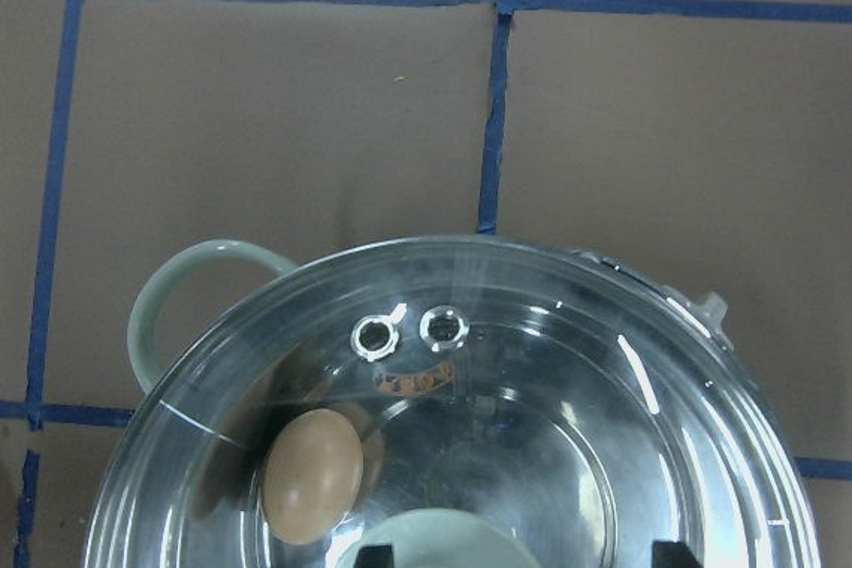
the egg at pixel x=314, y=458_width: 4 cm
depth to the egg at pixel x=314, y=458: 29 cm
